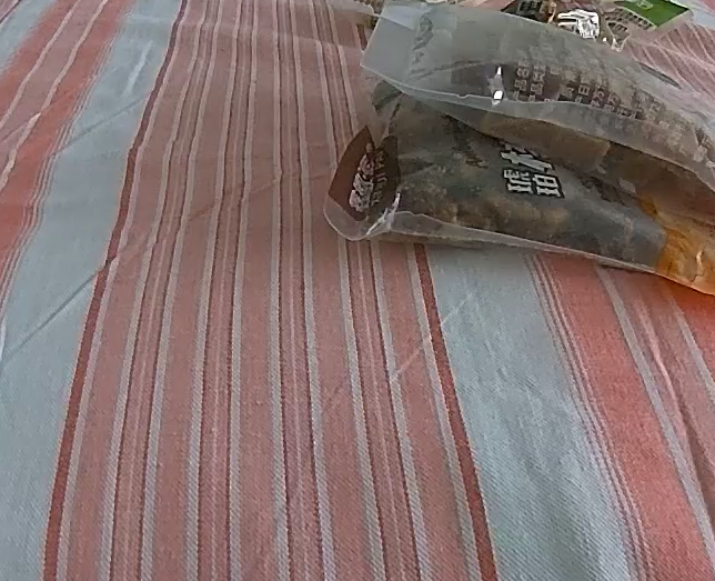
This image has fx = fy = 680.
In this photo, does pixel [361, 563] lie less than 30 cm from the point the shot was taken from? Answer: yes
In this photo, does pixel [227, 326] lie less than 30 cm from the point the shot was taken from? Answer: yes
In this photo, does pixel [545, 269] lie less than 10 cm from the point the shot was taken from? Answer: no
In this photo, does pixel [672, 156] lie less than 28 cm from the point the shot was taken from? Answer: yes
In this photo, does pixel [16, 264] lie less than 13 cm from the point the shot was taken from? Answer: no
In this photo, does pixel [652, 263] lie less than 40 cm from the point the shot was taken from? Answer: yes
